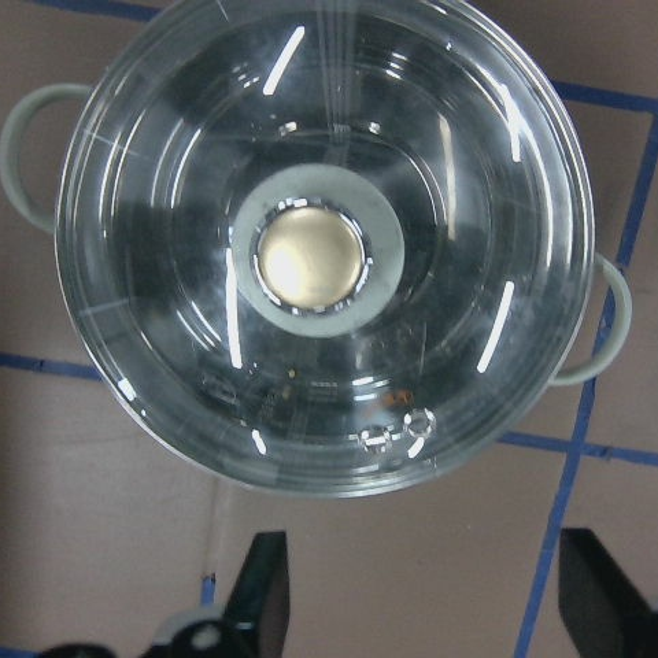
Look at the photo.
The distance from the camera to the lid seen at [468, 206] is 0.308m.
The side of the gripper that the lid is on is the right.
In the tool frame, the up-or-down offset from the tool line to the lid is 0.100m up.
